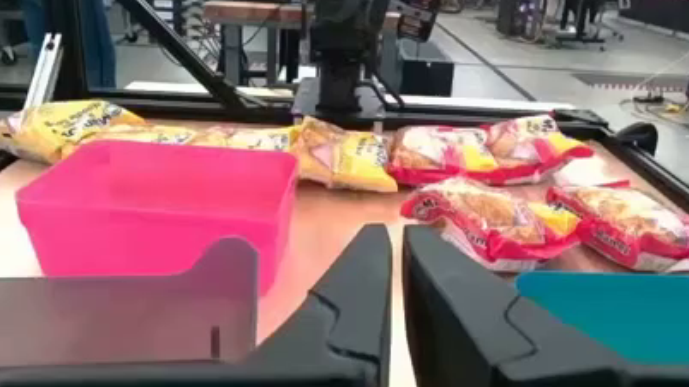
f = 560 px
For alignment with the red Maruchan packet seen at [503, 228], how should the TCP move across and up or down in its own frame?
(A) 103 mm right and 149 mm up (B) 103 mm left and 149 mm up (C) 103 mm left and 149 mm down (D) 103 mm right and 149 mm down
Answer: D
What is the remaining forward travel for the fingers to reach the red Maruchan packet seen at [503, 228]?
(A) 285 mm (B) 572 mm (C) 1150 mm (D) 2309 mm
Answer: A
